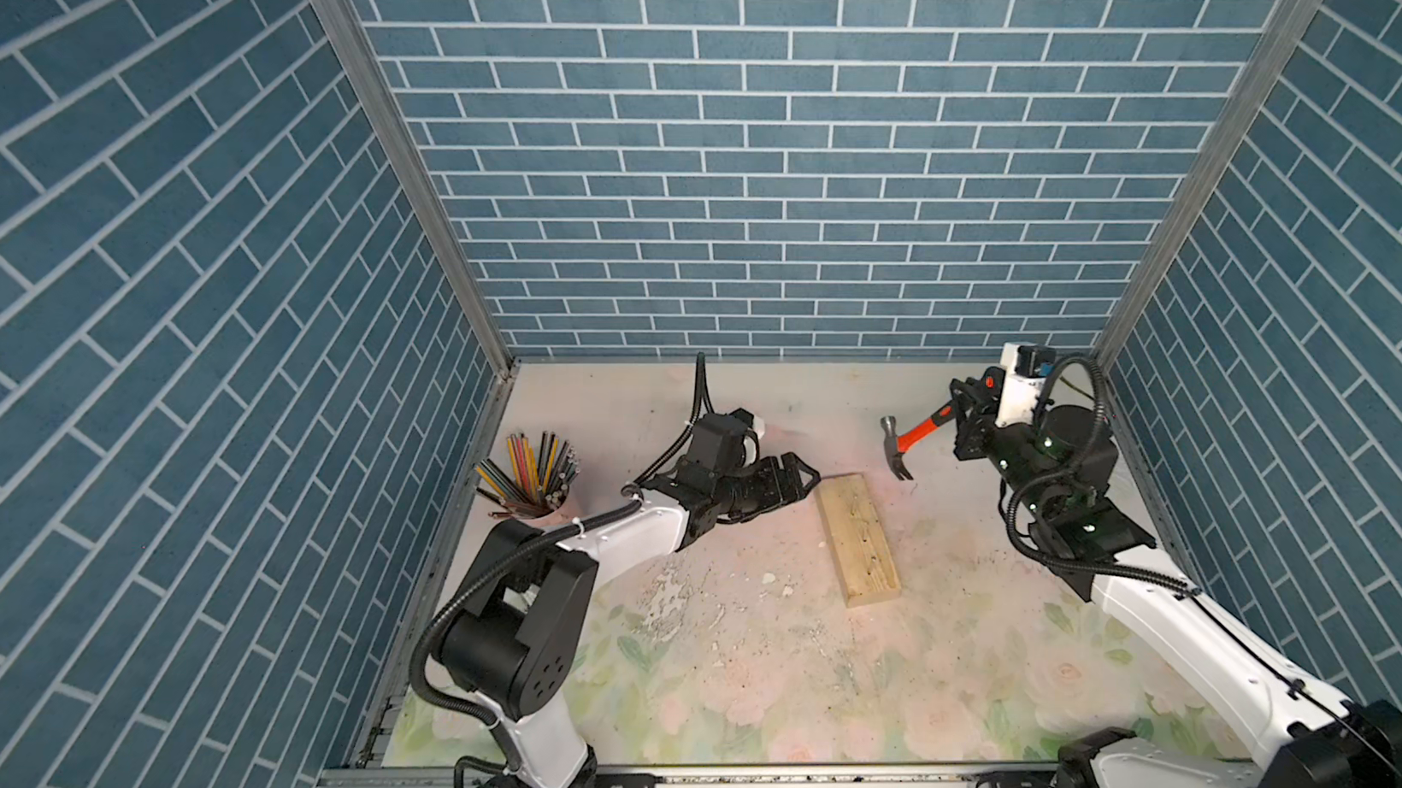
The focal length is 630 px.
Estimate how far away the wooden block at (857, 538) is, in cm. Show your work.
Edge pixels: (840, 475), (874, 601)
Physical size: about 20.5 cm
Apparent size = sqrt((874 - 840)^2 + (601 - 475)^2) = 131 px
Depth = focal length * physical size / apparent size = 630 * 20.5 / 131 = 98.6 cm
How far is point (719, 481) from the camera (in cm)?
77.7
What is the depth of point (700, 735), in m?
0.808
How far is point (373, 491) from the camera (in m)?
0.877
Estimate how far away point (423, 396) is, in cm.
100.5
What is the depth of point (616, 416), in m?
1.145
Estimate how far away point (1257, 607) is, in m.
0.878
